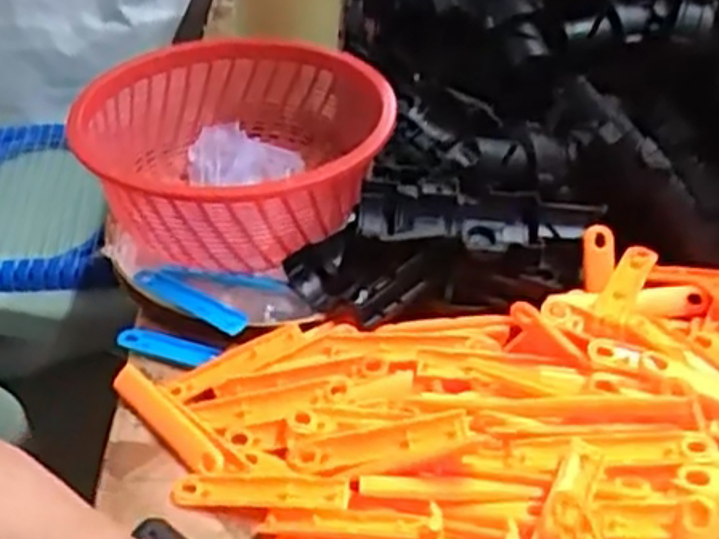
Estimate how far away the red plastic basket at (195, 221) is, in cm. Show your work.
Opposite edges: (65, 130), (393, 130)
Actual size ≈ 19.6 cm
Apparent size = 393 - 65 = 328 px
Focal length ≈ 940 px
Distance from the camera = focal length × actual size / apparent size = 940 × 19.6 / 328 = 56.2 cm
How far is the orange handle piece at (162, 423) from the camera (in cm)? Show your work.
Opposite edges: (120, 370), (215, 470)
Actual size ≈ 6.5 cm
Apparent size = √((215 - 120)² + (470 - 370)²) = 138 px
Distance from the camera = focal length × actual size / apparent size = 940 × 6.5 / 138 = 44.3 cm
